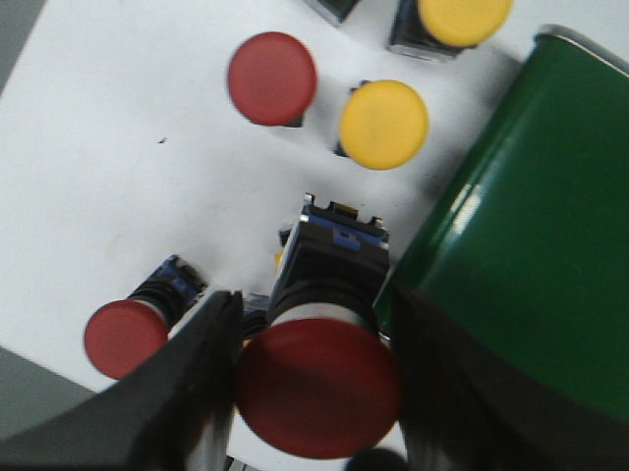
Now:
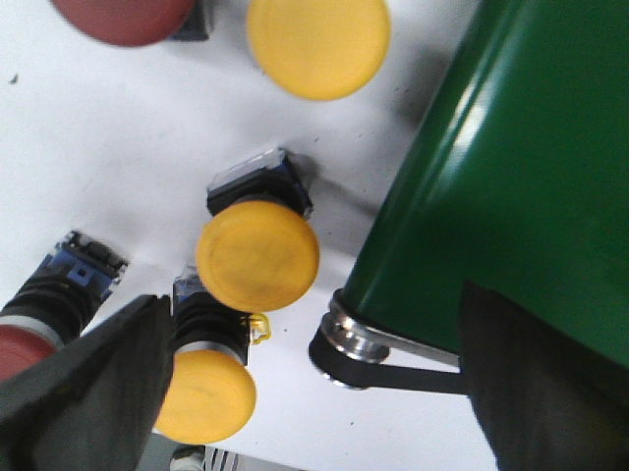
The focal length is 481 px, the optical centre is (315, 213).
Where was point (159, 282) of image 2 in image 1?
hidden
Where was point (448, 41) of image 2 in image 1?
[465, 143]
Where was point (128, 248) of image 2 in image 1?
[210, 274]
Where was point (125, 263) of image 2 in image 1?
[205, 285]
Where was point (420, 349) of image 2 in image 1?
hidden
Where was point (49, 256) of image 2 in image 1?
[160, 268]
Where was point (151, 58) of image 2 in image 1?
[255, 136]
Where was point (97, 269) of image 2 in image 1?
[189, 284]
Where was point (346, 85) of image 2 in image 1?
[395, 160]
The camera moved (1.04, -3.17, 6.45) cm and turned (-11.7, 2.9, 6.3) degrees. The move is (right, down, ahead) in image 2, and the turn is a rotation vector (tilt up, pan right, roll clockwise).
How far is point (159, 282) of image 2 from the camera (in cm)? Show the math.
Match in image 1: hidden, so can't triangulate
Depth ≈ 23.0 cm
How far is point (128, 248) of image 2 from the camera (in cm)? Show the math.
Match in image 1: (210, 274)
Lens distortion: small
Corrected for the turn = (210, 274) rotated by (11.7, -2.9, -6.3) degrees = (187, 188)
Disparity in y = 188 − 248 = -60 px
Pixels from centre = 188 − 213 = -25 px
Depth = (focal length × move down − pixels from centre × move ahead) ÷ disparity = (481 × (-3.17) − (-25) × 6.45) ÷ (-60) = (-1524.77 − (-161.25)) ÷ (-60) = -1363.52 ÷ (-60) = 22.7 cm
